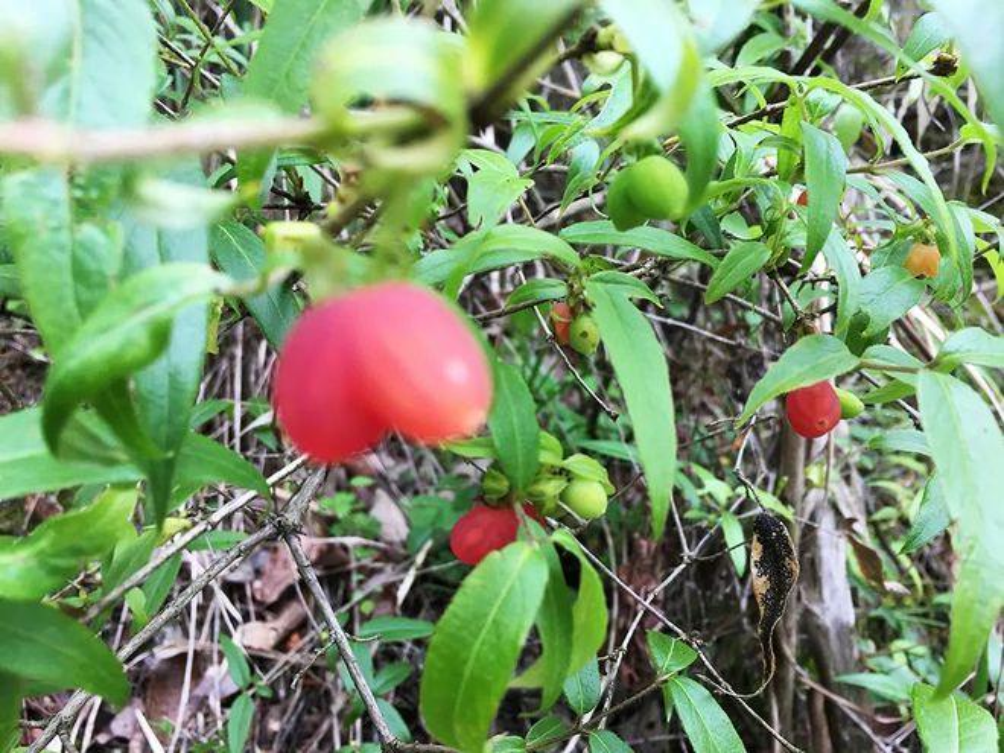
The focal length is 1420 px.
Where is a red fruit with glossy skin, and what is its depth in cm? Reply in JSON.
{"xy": [379, 373], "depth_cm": 10.8}
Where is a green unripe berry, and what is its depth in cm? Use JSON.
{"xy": [647, 193], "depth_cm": 14.6}
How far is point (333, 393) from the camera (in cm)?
11.0
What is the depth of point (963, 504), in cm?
13.8
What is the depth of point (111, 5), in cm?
12.6
